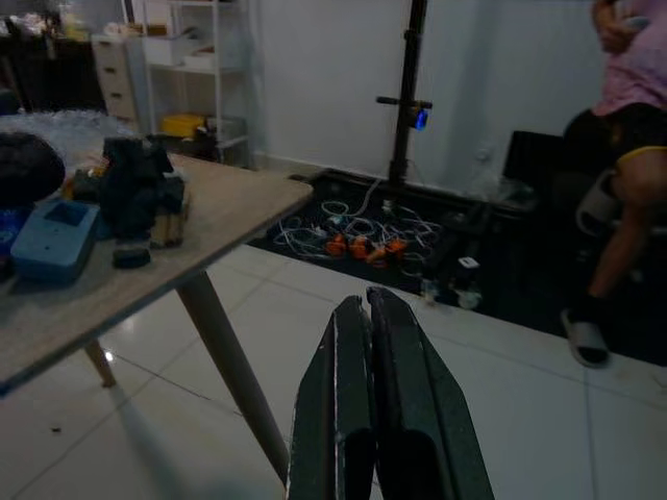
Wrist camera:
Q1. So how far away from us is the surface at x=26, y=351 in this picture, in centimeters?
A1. Maybe 29.4 cm.

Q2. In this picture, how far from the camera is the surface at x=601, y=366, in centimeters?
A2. 128.9 cm.

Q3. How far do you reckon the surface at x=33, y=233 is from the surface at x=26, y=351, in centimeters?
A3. 11.1 cm or so.

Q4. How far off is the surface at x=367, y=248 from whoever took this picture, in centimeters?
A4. Roughly 178.1 cm from the viewpoint.

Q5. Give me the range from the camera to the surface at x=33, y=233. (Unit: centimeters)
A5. Roughly 35.8 cm.

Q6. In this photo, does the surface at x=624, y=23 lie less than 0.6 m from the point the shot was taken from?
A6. No.

